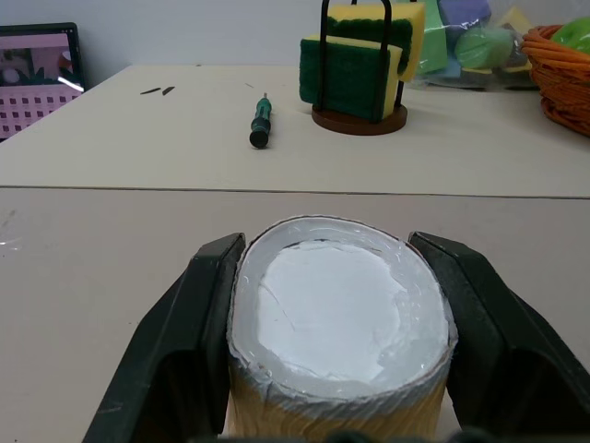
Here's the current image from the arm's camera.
The nearer to the camera, of the surface at 419,245 and the surface at 574,202, is the surface at 419,245.
The nearer to the camera, of the surface at 400,278 and the surface at 543,86, is the surface at 400,278.
The nearer to the camera, of the surface at 559,74 and the surface at 355,300, is the surface at 355,300.
